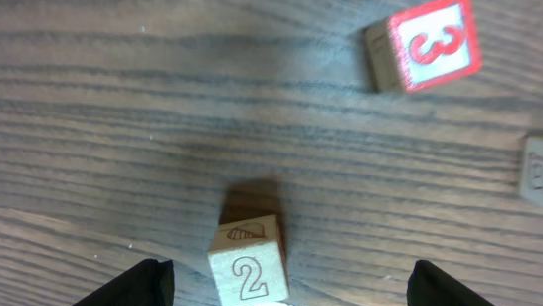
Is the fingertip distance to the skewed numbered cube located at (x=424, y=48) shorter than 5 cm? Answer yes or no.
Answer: No.
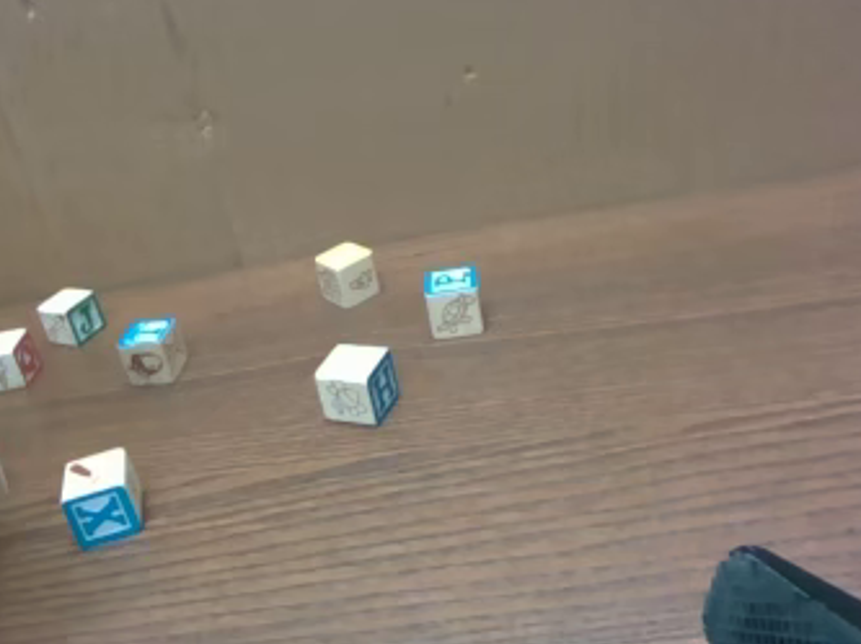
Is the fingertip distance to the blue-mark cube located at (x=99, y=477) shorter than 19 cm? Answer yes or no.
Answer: No.
